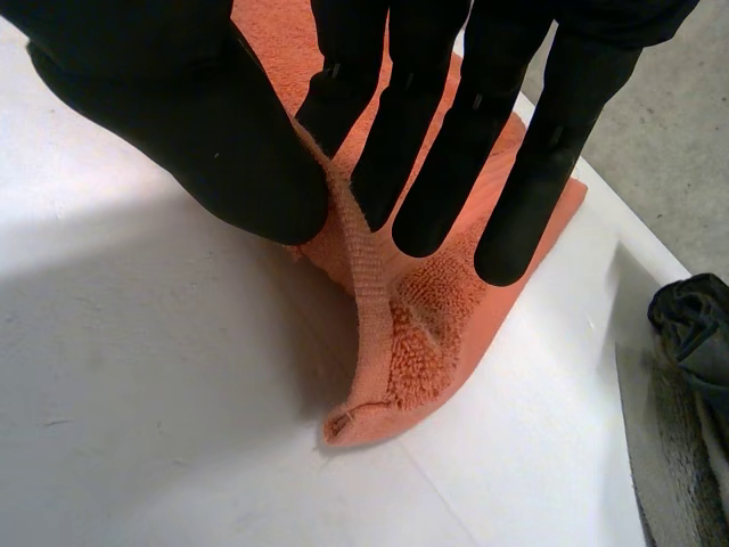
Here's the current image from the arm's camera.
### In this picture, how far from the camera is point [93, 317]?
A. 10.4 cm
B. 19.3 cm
A.

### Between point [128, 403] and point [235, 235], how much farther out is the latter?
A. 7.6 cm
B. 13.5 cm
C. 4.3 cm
C.

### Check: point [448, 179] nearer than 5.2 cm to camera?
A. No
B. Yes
A.

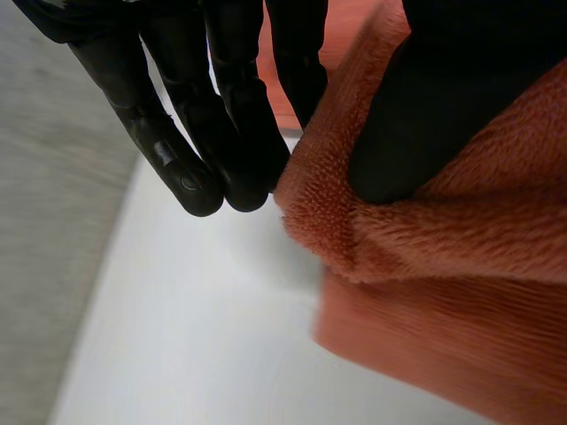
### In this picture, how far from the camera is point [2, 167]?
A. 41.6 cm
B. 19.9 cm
A.

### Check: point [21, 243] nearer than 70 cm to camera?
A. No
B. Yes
B.

